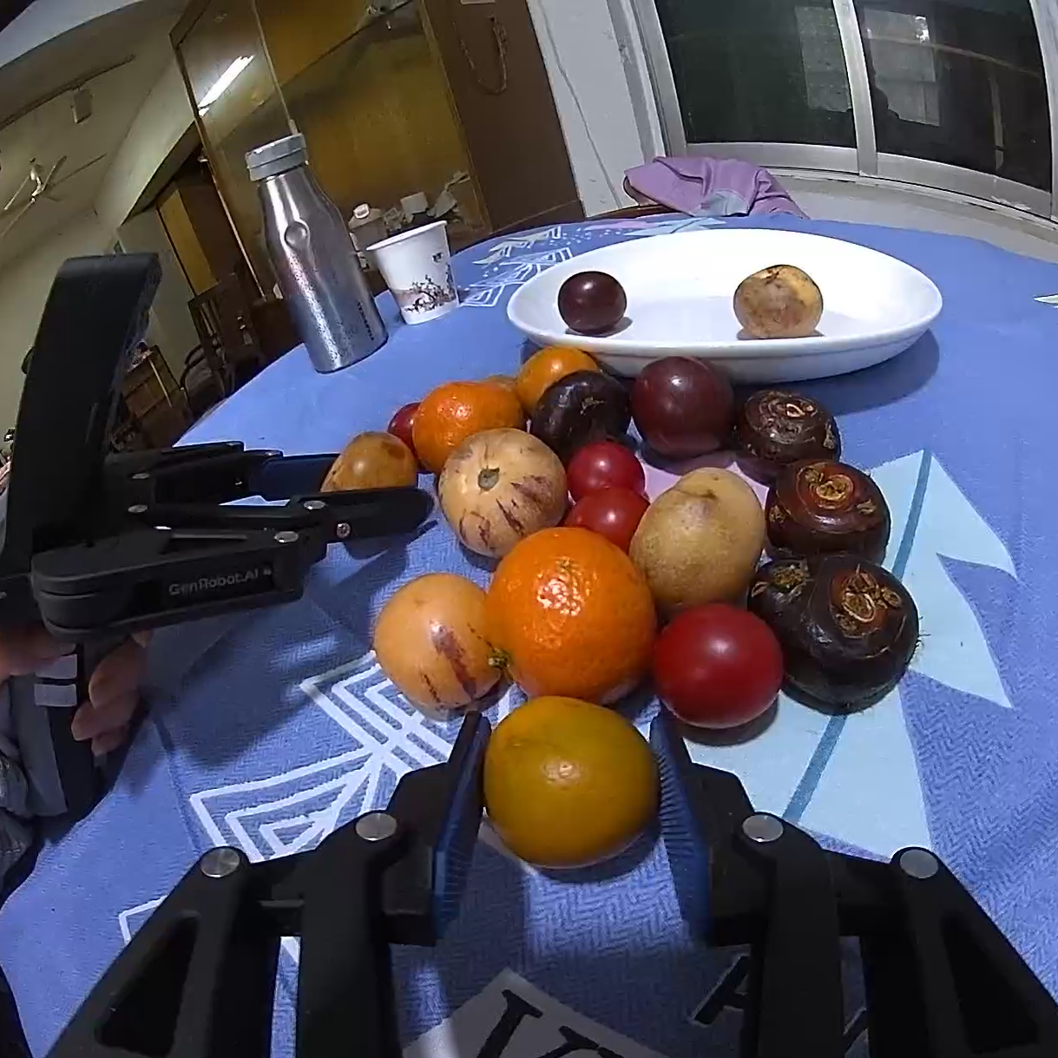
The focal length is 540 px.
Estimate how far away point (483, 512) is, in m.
0.170
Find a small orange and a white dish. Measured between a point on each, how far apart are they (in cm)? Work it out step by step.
Small orange: at (570, 608), depth ≈ 11.8 cm
White dish: at (681, 279), depth ≈ 33.5 cm
Gap across the image ≈ 24.3 cm
Depth gap = 33.5 - 11.8 = 21.7 cm
Distance = √(gap across the image² + depth gap²) = √(24.3² + 21.7²) = 32.6 cm
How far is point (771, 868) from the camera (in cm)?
6.7
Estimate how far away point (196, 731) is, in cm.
16.3
